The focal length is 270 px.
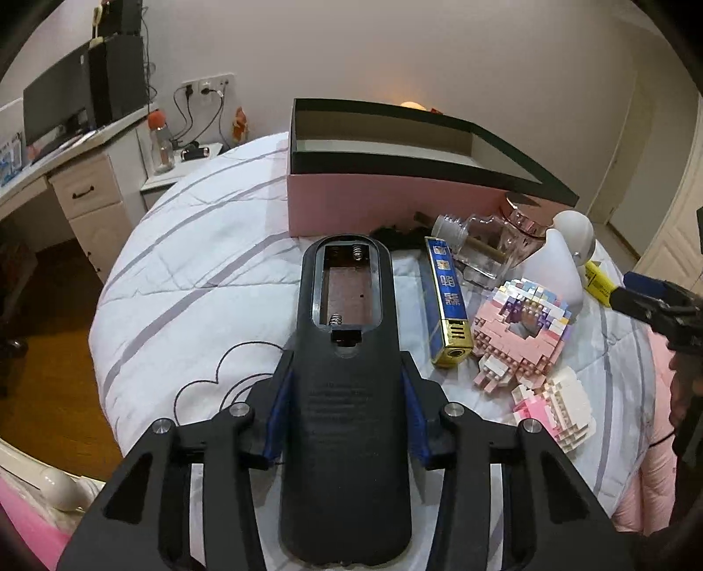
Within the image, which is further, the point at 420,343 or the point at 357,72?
the point at 357,72

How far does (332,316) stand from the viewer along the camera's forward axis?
108 millimetres

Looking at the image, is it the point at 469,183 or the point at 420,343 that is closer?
the point at 420,343

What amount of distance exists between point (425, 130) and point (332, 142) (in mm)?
143

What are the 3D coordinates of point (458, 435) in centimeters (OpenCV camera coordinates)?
(3.2, 4.2, 6.5)

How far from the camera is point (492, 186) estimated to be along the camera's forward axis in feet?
0.553

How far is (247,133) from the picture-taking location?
1008 millimetres

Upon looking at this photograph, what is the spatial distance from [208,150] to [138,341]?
111.5cm

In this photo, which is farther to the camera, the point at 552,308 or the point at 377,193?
the point at 377,193

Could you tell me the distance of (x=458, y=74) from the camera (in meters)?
1.015

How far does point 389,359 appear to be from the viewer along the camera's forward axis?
97mm

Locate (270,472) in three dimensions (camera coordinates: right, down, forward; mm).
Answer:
(-28, 69, 81)

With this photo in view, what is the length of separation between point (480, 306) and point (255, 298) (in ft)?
0.426

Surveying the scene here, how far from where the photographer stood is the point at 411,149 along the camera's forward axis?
1.080 feet

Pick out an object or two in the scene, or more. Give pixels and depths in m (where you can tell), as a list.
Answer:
- desk (88, 175)
- glass bottle (483, 245)
- black remote (346, 439): 0.080 m
- pink box (395, 206): 0.171 m

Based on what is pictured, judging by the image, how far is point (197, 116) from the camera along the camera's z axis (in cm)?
91.7

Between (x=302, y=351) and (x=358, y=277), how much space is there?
0.135 ft

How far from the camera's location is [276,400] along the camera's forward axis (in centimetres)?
8.2
